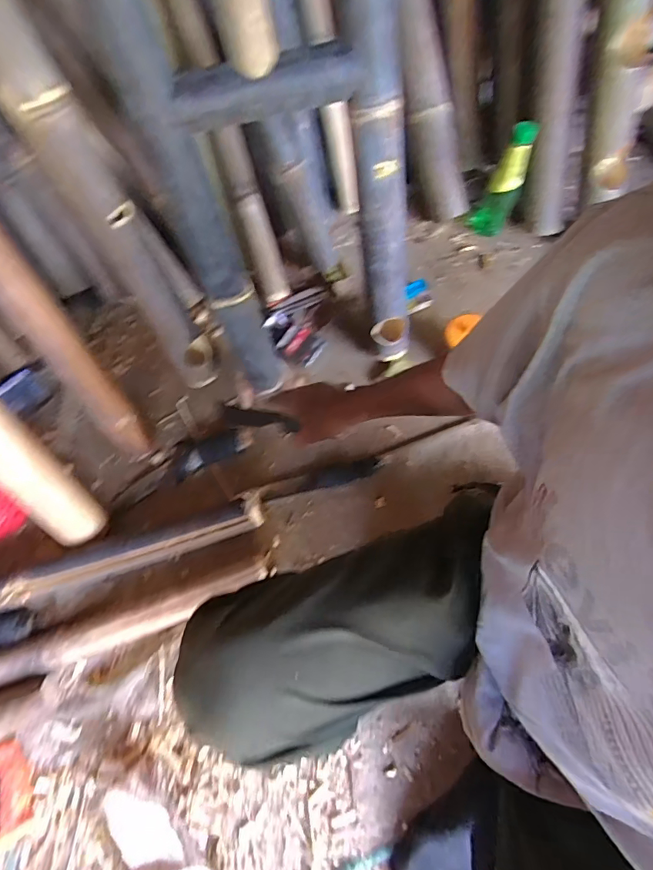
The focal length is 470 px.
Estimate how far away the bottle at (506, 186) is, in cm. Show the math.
Edges: (536, 122), (476, 234)
True span ≈ 24.0 cm
Span in pixels = √((536 − 476)² + (234 − 122)²) = 127 px
Distance = focal length × true span ÷ span in pixels = 470 × 24.0 ÷ 127 = 88.8 cm
